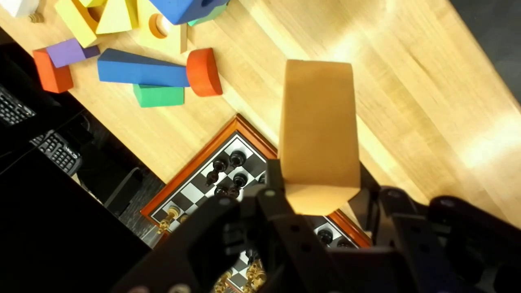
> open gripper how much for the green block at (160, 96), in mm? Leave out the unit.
36
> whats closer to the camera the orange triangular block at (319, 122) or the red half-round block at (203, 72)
orange triangular block
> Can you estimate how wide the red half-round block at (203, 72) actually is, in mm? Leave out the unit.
50
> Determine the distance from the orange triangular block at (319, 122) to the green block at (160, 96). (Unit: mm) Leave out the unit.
419
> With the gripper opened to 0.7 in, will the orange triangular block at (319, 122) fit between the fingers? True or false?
false
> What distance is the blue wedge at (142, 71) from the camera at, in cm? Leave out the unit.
49.3
